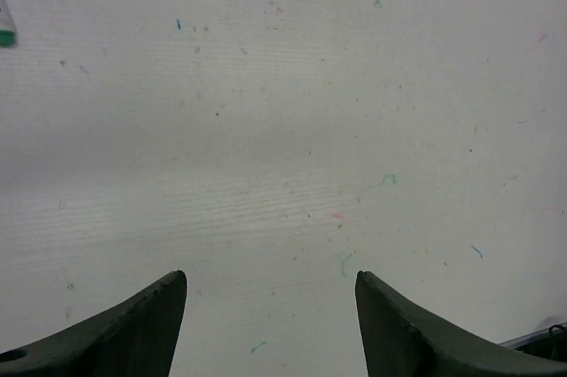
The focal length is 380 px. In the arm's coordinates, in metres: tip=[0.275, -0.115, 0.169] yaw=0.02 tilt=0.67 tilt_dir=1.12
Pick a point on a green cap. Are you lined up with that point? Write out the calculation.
Green cap: at (3, 37)
Where the gripper would land if it went straight down: (213, 195)
Offset right in the image ≈ -0.120 m
Offset up in the image ≈ 0.104 m
Image right, in the arm's axes = (cos(yaw), sin(yaw)) = (cos(0.02), sin(0.02)) = (1.000, 0.020)
Image up, in the arm's axes = (-sin(yaw), cos(yaw)) = (-0.020, 1.000)
Move = offset right * image right + offset up * image up = -0.120 * (1.000, 0.020) + 0.104 * (-0.020, 1.000) = (-0.122, 0.102) m
Target = tip + move = (0.275, -0.115) + (-0.122, 0.102) = (0.153, -0.013) m
Length of the move = sqrt((-0.122)^2 + 0.102^2) = 0.159 m
Lined up (within 0.02 m)? 0.159 >= 0.02, so no
